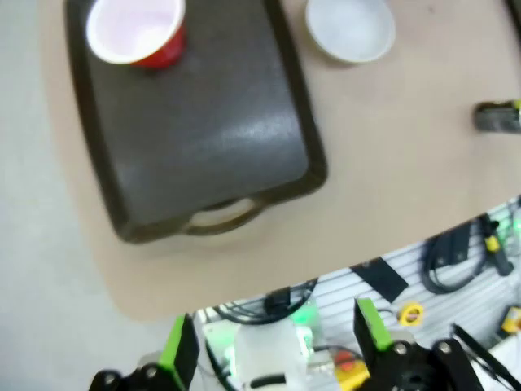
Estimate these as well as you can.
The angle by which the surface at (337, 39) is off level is 2°.
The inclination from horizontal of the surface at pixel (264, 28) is 1°.
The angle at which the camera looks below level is 79°.
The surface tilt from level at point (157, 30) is 5°.
